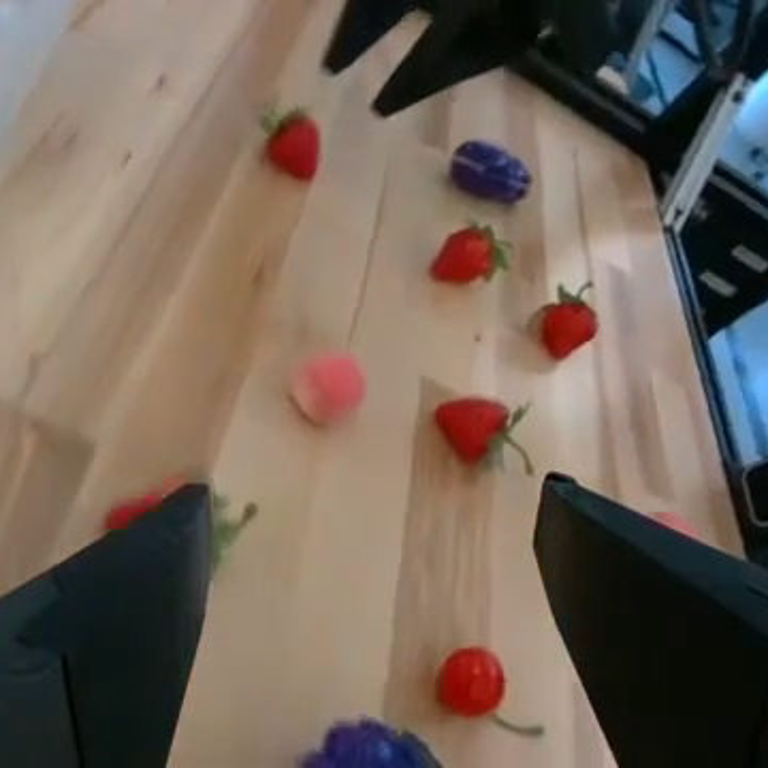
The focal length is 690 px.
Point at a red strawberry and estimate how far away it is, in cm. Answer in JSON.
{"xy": [476, 423], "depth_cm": 32.8}
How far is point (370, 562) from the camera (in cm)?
28.4
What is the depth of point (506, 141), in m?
0.568
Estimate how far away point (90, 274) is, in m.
0.297
